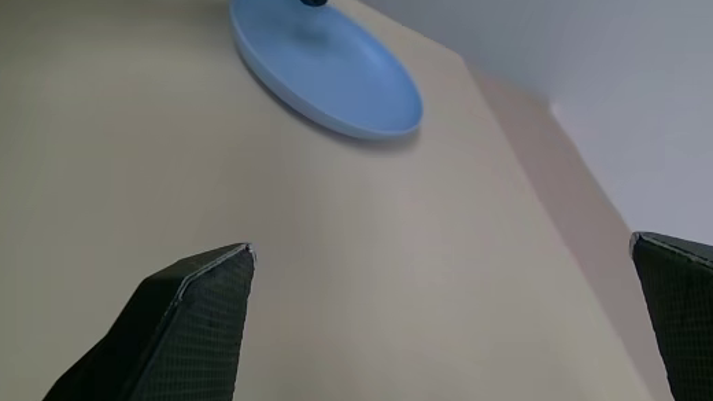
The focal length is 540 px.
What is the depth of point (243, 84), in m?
0.405
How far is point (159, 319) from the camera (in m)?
0.067
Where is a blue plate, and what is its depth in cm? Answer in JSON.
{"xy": [314, 58], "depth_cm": 48.6}
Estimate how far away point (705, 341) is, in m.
0.078
